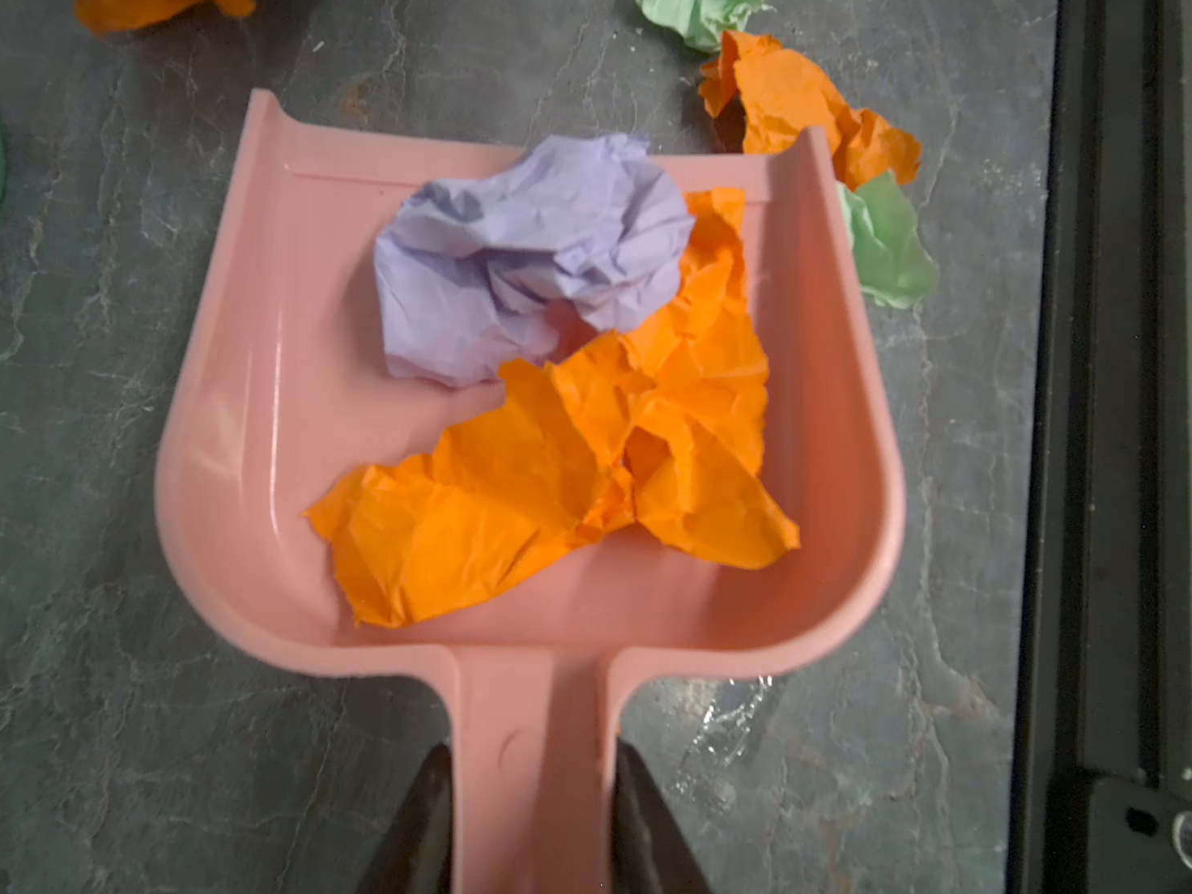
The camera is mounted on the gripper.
Question: Seen through the back of a slide of this image, which side holds the pink dustpan, right or left?
Answer: Right

Question: Answer true or false: the orange scrap @ 781,83 is to the left of the pink dustpan.
Answer: False

Question: Using top-left origin pixel coordinates, which of the lilac scrap @ 570,229 or the pink dustpan has the maximum vertical coordinate?
Answer: The pink dustpan

Question: If the camera were focused on the orange scrap @ 781,83, would switching to the lilac scrap @ 570,229 mean focusing farther away?
Answer: No

Question: In the OpenGL convention, where the camera looks down the negative z axis, which object has the more negative z value, the orange scrap @ 781,83 or the pink dustpan?
Answer: The orange scrap

